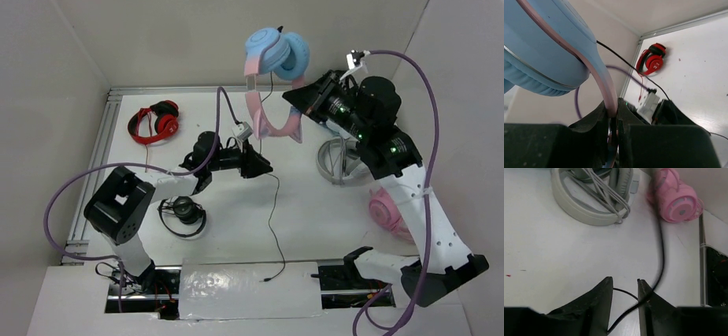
Along the tool's pointing axis, how far past the tip is the all-pink headphones near <679, 199>, in centimeters? Return JSON.
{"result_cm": 31.0}

which way to nudge the arm for the all-pink headphones near <679, 199>, left or right
Return JSON.
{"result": "right"}

